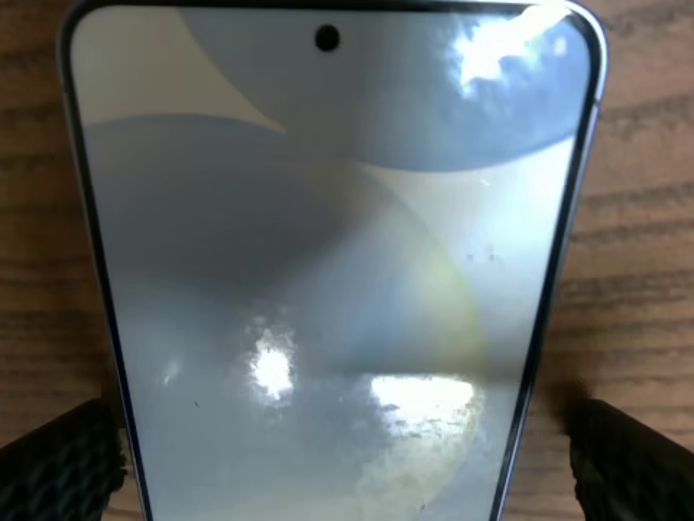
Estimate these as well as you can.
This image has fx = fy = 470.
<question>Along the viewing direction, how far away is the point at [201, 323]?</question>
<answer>0.086 m</answer>
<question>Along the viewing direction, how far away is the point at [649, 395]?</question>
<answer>0.099 m</answer>
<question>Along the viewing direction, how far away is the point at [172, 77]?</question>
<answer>0.069 m</answer>
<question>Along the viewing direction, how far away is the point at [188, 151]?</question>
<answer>0.074 m</answer>
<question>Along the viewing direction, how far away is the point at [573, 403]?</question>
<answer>0.100 m</answer>
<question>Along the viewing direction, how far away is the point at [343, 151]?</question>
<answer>0.073 m</answer>
